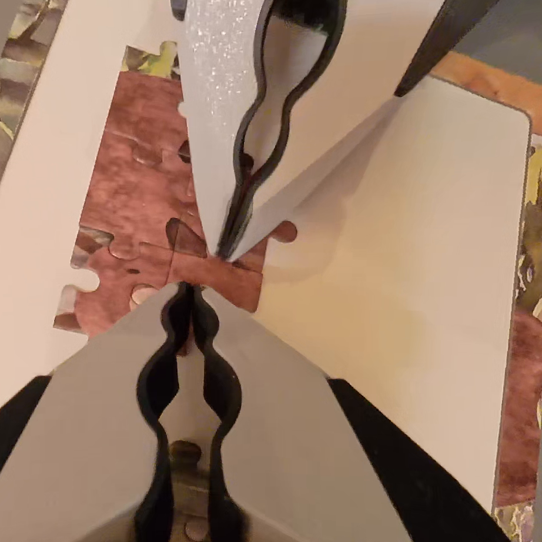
> Is the spot at pixel <107, 177> more than 10 centimetres from where the picture was taken? (yes/no)
yes
> What's the distance to the spot at pixel <161, 28> from the camera position (centimeters)?
18.1 centimetres
> Estimate the distance from the camera to the spot at pixel <59, 414>. Report lengths in centimeters.
7.9 centimetres
> Say the depth of the spot at pixel <260, 231>. Report lengths in centimeters.
15.0 centimetres
> Need depth of the spot at pixel <130, 196> from the camera. Report lengths in centimeters.
15.7 centimetres
> Please give distance of the spot at pixel <107, 177> from the spot at pixel <270, 40>. Report lengths in centimeters.
8.5 centimetres
> Tell me the distance from the camera to the spot at pixel <233, 223>. Report lengths in centimeters.
14.8 centimetres
